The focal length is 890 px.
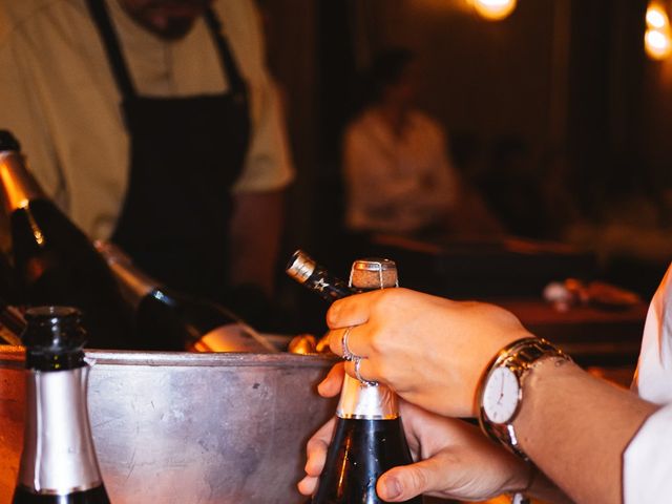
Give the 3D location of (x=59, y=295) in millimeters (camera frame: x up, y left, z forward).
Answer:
(-46, 290, 928)

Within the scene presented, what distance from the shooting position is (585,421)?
1.89 feet

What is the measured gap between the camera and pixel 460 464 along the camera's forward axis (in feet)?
2.23

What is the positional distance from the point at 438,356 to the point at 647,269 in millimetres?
3680

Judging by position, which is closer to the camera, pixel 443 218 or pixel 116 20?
pixel 116 20

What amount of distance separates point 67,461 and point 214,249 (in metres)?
1.09

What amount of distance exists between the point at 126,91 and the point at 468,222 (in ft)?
10.7

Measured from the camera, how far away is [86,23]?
1.41 metres

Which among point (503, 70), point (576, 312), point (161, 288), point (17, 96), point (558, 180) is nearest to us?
point (161, 288)

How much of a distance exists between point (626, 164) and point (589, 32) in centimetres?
122

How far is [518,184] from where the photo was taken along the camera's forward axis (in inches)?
210

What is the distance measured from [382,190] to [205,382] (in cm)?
345

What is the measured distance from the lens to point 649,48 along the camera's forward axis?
670cm

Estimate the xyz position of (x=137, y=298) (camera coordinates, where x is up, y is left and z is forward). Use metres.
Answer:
(-0.05, 0.22, 0.98)

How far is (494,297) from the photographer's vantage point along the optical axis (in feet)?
6.16

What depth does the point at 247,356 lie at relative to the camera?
0.63m

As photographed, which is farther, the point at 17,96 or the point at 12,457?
the point at 17,96

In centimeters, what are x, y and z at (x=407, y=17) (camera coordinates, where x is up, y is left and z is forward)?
(159, -49, 600)

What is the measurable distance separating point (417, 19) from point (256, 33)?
4.53 metres

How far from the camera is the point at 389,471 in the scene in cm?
61

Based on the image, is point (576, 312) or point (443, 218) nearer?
point (576, 312)

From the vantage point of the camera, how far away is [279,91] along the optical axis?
159 inches

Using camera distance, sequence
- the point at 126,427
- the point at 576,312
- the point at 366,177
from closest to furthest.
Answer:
the point at 126,427, the point at 576,312, the point at 366,177
